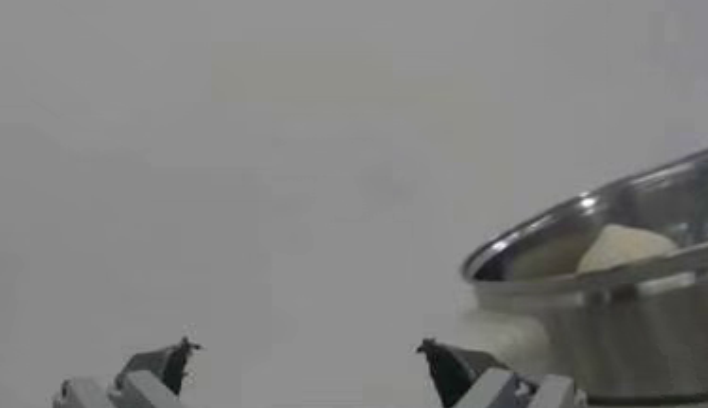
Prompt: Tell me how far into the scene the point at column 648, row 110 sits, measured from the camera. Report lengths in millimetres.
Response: Approx. 736 mm

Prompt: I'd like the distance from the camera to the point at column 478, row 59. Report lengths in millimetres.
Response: Approx. 697 mm

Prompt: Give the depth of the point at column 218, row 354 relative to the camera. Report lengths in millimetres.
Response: Approx. 657 mm

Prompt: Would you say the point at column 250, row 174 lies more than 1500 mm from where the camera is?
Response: No

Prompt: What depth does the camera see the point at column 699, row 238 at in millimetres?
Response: Approx. 524 mm

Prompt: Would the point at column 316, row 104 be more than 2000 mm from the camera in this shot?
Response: No

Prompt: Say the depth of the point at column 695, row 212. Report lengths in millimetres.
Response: Approx. 525 mm

